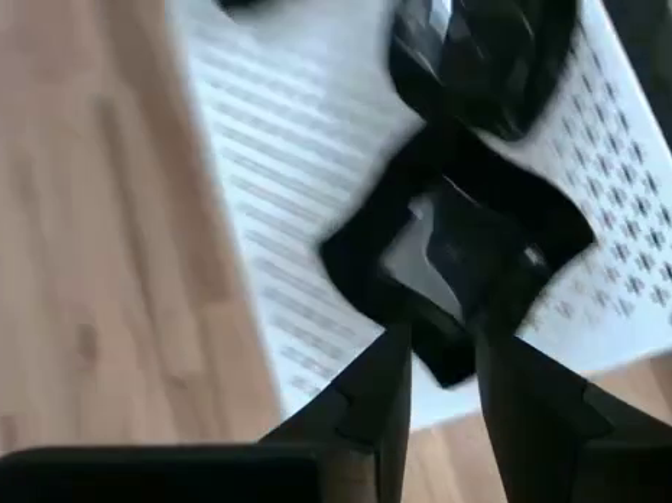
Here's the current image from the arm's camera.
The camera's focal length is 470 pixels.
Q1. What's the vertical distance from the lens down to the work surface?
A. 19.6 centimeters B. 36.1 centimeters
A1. B. 36.1 centimeters

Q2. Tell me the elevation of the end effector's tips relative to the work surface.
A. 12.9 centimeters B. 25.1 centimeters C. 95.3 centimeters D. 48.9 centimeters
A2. B. 25.1 centimeters

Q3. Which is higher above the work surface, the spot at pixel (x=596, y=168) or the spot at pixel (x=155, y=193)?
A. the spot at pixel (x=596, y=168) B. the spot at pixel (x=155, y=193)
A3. A. the spot at pixel (x=596, y=168)

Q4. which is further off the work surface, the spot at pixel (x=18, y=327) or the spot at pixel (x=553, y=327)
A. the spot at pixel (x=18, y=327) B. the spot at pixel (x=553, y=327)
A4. B. the spot at pixel (x=553, y=327)

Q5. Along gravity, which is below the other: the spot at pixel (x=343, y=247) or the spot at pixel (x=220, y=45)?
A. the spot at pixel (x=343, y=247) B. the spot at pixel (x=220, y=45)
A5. B. the spot at pixel (x=220, y=45)

